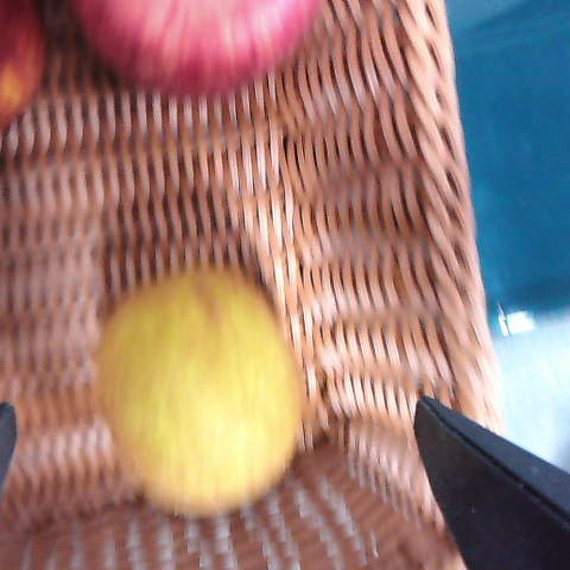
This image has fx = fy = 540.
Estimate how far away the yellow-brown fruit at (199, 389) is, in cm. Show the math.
True size ≈ 6.9 cm
Edges: (155, 284), (248, 502)
Apparent size = sqrt((248 - 155)^2 + (502 - 284)^2) = 237 px
Depth = focal length * true size / apparent size = 540 * 6.9 / 237 = 15.7 cm
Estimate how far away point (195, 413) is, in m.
0.15
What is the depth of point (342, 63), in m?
0.16
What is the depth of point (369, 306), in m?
0.17
